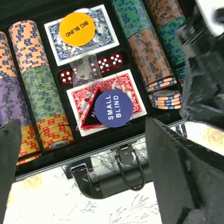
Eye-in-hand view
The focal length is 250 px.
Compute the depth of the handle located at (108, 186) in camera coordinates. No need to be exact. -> 31 centimetres
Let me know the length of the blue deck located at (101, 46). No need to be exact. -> 9 centimetres
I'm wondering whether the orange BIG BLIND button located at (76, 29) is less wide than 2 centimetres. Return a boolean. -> false
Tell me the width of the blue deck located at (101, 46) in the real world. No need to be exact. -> 6 centimetres
